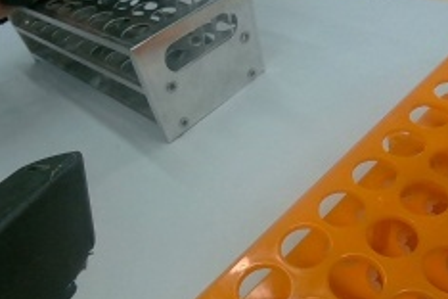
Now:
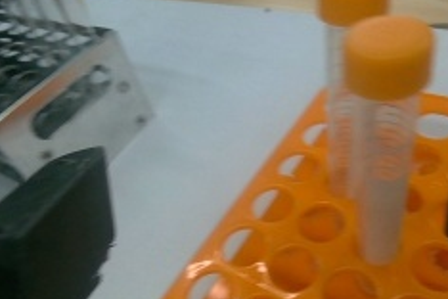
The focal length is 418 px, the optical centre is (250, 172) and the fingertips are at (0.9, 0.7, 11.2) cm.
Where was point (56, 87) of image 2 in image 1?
[190, 24]
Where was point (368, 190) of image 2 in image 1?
out of view
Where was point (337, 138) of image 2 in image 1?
out of view
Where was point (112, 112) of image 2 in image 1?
[230, 59]
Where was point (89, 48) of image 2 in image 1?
out of view
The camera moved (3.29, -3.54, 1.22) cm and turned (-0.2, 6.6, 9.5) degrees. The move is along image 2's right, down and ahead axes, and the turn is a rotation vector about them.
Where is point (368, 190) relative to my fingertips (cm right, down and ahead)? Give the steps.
Same point in image 1: out of view, so can't triangulate
Estimated depth: about 12.4 cm
Right of the camera = (x - centre x) * depth / focal length = (368 - 250) * 12.4 / 418 = 3.5 cm
Down from the camera = (y - centre y) * depth / focal length = (190 - 172) * 12.4 / 418 = 0.5 cm
Offset = (right, down, depth) - fingertips = (3.5, 0.5, 12.4) - (0.9, 0.7, 11.2) = (2.6, -0.2, 1.2) cm
Would the fingertips close on that exact spot? maybe
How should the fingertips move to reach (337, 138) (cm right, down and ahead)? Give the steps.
Same point in image 1: out of view, so can't triangulate
Estimated depth: about 15.5 cm
Right of the camera = (x - centre x) * depth / focal length = (337 - 250) * 15.5 / 418 = 3.2 cm
Down from the camera = (y - centre y) * depth / focal length = (138 - 172) * 15.5 / 418 = -1.3 cm
Offset = (right, down, depth) - fingertips = (3.2, -1.3, 15.5) - (0.9, 0.7, 11.2) = (2.3, -2.0, 4.3) cm
Would the fingertips close on that exact spot? no
